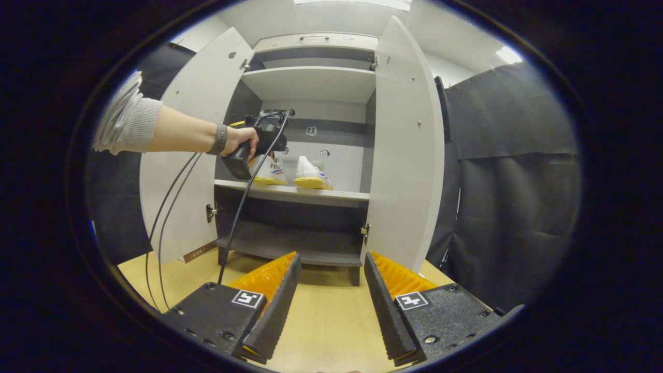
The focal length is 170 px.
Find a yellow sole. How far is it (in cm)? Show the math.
Location: (312, 183)
Endpoints: (293, 181), (325, 183)
Apparent size = sqrt((325 - 293)^2 + (183 - 181)^2) = 32 px
True size ≈ 8.0 cm
Depth = focal length * true size / apparent size = 170 * 8.0 / 32 = 42.5 cm
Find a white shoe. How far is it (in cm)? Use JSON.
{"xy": [270, 176], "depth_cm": 39.9}
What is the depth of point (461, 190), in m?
0.921
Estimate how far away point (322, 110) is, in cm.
67.8
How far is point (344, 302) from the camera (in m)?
0.355
